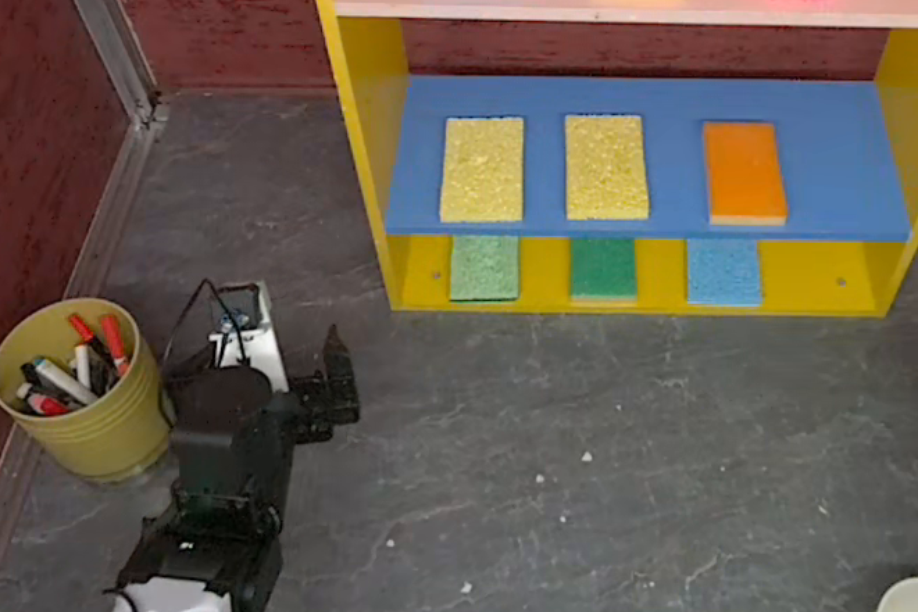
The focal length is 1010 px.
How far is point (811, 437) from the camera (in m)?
0.96
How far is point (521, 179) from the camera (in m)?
0.96
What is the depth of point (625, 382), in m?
0.99
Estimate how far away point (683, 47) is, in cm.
121.5
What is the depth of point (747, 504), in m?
0.91
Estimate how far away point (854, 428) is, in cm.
96.1
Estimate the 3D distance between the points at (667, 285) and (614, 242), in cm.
7.4
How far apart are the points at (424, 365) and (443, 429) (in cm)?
7.0
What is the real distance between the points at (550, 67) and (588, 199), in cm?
35.5
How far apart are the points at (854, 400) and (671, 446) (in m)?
0.19
